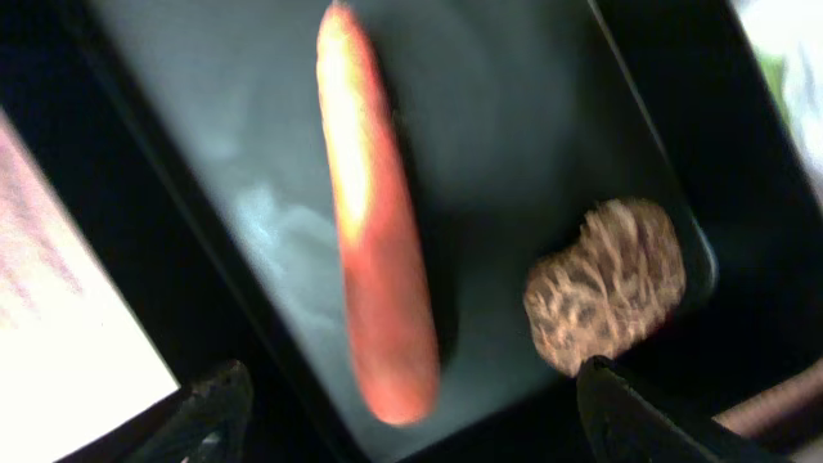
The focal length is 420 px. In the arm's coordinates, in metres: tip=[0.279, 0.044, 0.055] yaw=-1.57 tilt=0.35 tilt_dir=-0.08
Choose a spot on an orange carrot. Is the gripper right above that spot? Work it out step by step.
Orange carrot: at (392, 340)
Going straight down, the gripper lands at: (408, 317)
Offset right in the image ≈ -0.005 m
Offset up in the image ≈ -0.007 m
Image right, in the arm's axes = (cos(yaw), sin(yaw)) = (cos(-1.57), sin(-1.57)) = (0.001, -1.000)
Image up, in the arm's axes = (-sin(yaw), cos(yaw)) = (1.000, 0.001)
Move = offset right × image right + offset up × image up = -0.005 × (0.001, -1.000) + (-0.007) × (1.000, 0.001) = (-0.007, 0.005) m
Goal = tip + move = (0.279, 0.044) + (-0.007, 0.005) = (0.272, 0.049) m
Length of the move = √((-0.007)² + 0.005²) = 0.009 m
Lined up (within 0.02 m)? 0.009 < 0.02, so yes
